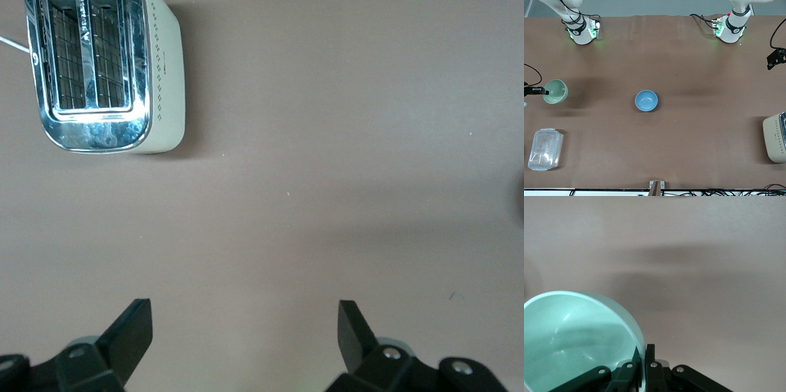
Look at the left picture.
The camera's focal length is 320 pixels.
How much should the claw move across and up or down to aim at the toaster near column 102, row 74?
left 21 centimetres / up 21 centimetres
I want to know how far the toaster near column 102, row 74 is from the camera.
42 centimetres
